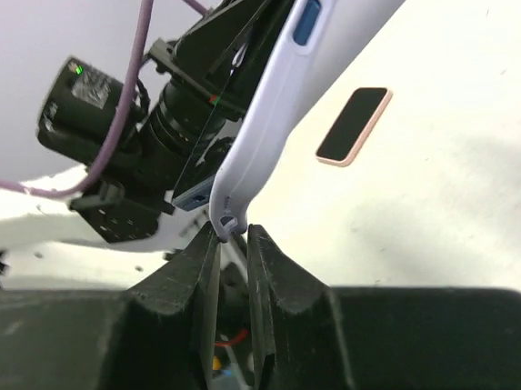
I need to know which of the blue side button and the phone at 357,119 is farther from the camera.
phone
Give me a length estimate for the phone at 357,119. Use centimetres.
15.3
